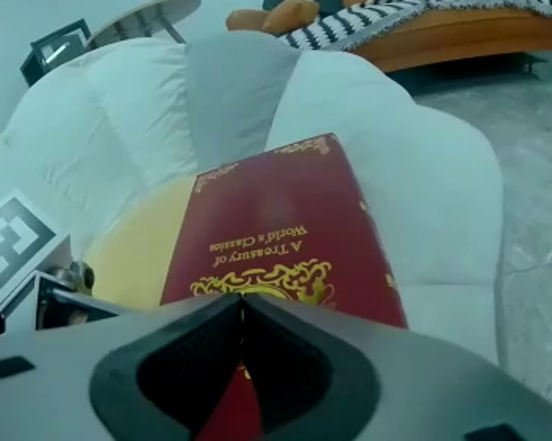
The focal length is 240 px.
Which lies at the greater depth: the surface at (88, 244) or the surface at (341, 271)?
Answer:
The more distant is the surface at (88, 244).
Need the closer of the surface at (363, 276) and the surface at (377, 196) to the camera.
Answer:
Looks like the surface at (363, 276).
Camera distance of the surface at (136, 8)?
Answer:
Estimated at 21.9 inches.
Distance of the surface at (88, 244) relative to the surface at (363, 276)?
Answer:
It's about 17.5 inches.
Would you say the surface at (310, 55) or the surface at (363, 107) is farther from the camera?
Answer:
The surface at (310, 55) is deeper.
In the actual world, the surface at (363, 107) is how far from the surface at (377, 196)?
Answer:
approx 5.4 inches
